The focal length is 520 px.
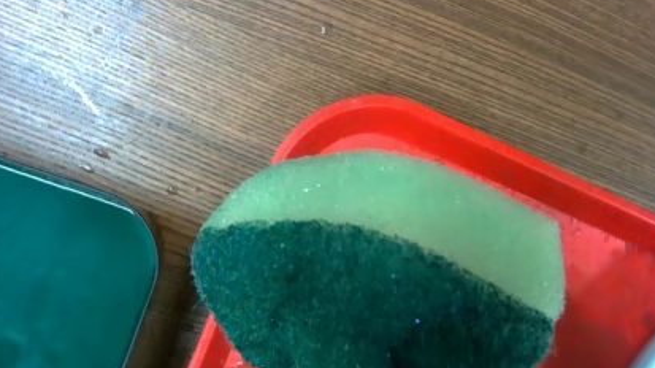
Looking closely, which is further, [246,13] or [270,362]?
[246,13]

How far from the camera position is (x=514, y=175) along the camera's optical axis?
0.229 metres

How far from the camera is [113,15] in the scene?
0.225 metres

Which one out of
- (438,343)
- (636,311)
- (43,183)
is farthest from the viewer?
(636,311)

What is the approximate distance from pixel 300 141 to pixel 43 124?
4.15 inches

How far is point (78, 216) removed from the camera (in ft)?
0.721

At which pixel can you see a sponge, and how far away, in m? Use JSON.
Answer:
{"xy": [379, 295], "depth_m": 0.069}

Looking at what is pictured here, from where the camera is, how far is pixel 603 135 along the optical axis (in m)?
0.242

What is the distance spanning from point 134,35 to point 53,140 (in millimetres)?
54

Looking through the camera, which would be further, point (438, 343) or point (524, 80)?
point (524, 80)

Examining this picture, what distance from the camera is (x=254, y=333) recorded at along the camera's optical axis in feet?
0.259

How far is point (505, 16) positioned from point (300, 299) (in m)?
0.209

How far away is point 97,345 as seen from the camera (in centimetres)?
22.1

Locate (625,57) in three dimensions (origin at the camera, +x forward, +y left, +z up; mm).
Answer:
(243, -145, 62)

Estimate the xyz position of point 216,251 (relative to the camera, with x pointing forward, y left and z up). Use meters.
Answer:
(0.078, 0.016, -0.010)

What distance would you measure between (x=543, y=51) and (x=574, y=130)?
0.041m

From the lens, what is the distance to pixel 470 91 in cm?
23.7

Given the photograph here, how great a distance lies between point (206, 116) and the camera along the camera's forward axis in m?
0.228
